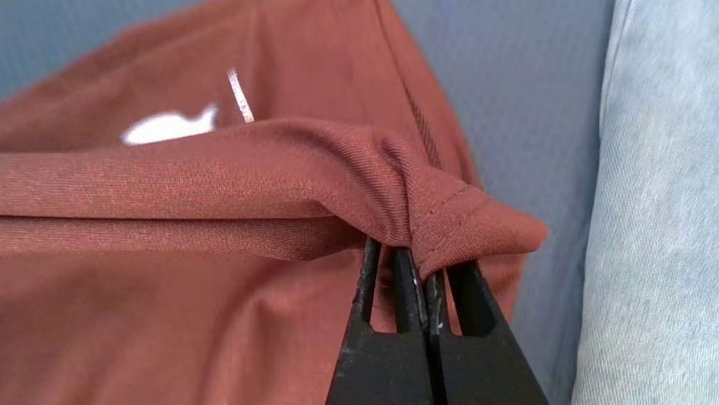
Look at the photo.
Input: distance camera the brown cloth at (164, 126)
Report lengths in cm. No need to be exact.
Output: 22 cm
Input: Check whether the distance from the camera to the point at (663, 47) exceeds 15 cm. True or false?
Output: true
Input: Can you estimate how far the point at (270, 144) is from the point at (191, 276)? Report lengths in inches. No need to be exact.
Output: 3 in
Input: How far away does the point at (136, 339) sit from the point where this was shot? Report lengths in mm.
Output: 192 mm
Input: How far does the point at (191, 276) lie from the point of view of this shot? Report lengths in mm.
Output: 194 mm
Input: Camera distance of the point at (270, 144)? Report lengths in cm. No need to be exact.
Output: 18 cm
